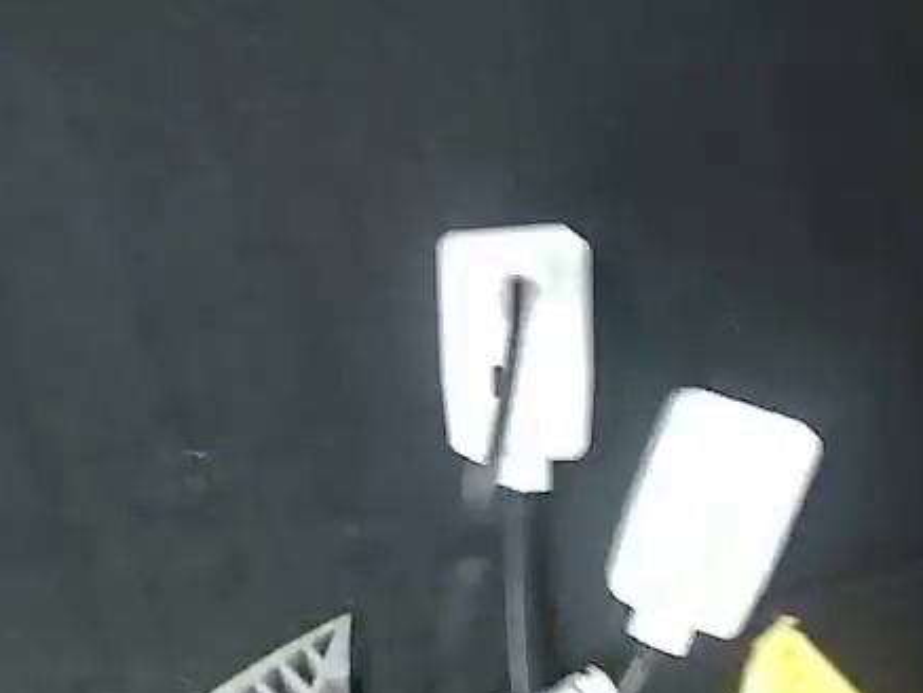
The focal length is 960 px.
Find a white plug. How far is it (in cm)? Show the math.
Position in the image: (480, 260)
Edges: (442, 360), (592, 356)
Size in the image = sqrt((592 - 442)^2 + (360 - 356)^2) = 150 px
True size: about 3.2 cm
Distance from the camera = focal length * true size / size in the image = 960 * 3.2 / 150 = 20.5 cm
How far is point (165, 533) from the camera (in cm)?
23.2
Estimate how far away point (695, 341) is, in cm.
21.4
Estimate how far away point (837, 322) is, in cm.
21.0
